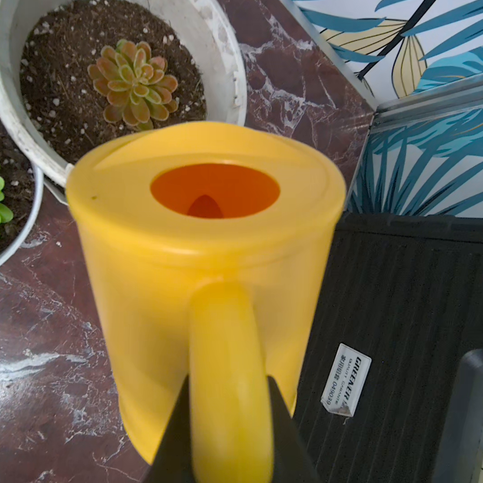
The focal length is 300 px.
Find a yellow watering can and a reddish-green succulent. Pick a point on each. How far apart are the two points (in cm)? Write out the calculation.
Yellow watering can: pixel (204, 243), depth ≈ 7.1 cm
Reddish-green succulent: pixel (132, 84), depth ≈ 21.9 cm
Gap in the image plane ≈ 11.5 cm
Depth gap = 21.9 − 7.1 = 14.8 cm
Distance = √(gap in the image plane² + depth gap²) = √(11.5² + 14.8²) = 18.7 cm
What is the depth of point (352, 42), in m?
0.502
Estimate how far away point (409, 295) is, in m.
0.324
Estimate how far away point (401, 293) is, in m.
0.329
